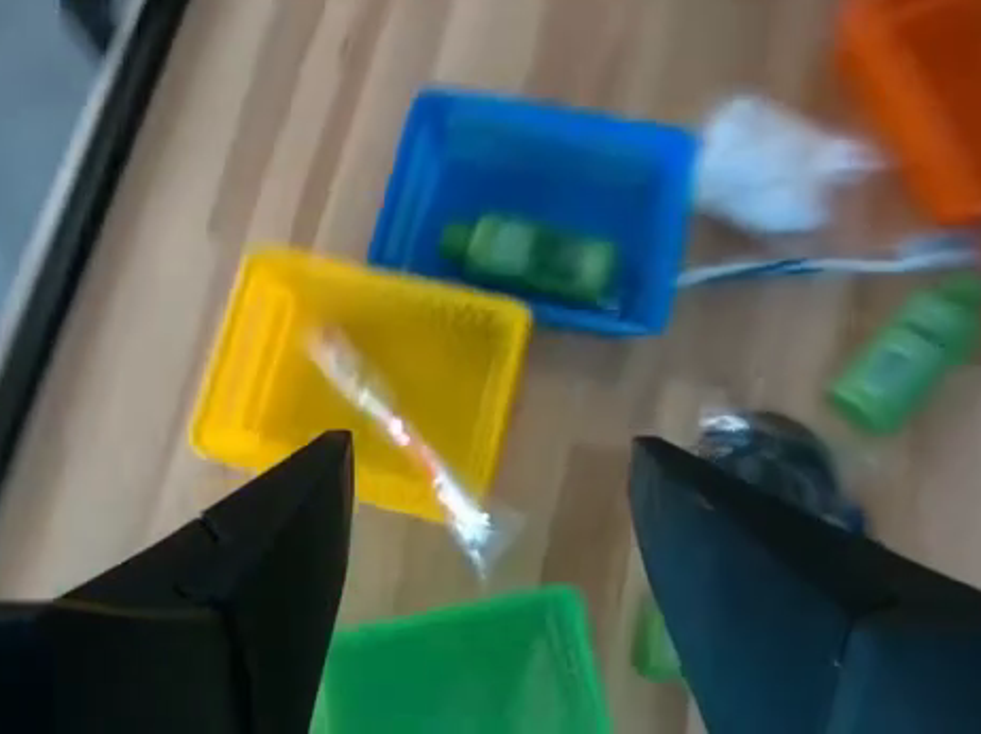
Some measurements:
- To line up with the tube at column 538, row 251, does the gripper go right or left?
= right
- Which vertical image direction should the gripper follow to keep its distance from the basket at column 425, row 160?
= down
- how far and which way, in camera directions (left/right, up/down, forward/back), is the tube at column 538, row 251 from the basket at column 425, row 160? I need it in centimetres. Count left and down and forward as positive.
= -6.3, +5.7, -2.1
